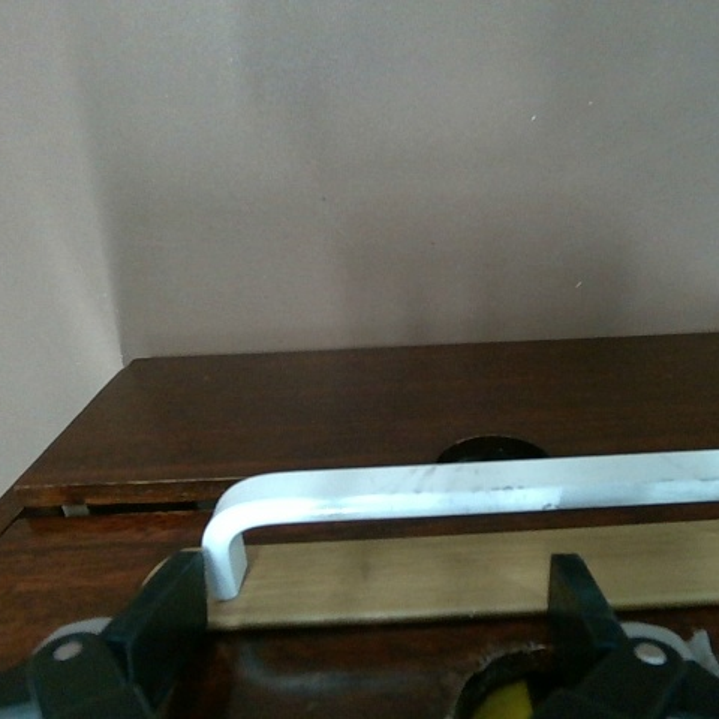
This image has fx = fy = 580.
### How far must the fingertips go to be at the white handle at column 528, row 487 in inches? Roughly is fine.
2 in from the fingertips.

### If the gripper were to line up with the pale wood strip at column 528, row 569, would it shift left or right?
That's right.

